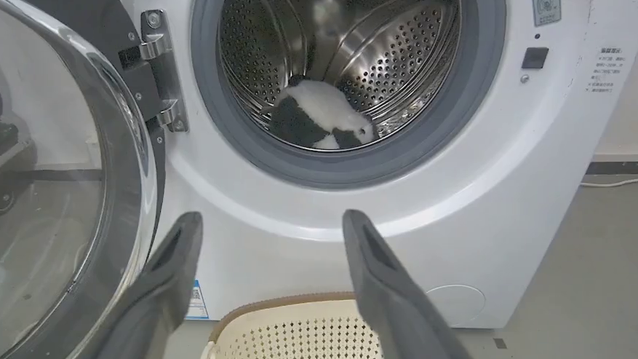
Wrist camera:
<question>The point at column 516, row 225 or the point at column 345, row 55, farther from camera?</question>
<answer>point at column 345, row 55</answer>
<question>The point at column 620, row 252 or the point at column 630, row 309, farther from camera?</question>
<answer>point at column 620, row 252</answer>
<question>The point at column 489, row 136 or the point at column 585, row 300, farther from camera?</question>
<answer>point at column 585, row 300</answer>
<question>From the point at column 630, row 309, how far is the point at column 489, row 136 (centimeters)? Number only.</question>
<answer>56.0</answer>
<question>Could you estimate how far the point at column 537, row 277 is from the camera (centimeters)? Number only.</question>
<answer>78.2</answer>
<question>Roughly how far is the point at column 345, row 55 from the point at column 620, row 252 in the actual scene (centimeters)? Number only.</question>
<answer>75.9</answer>
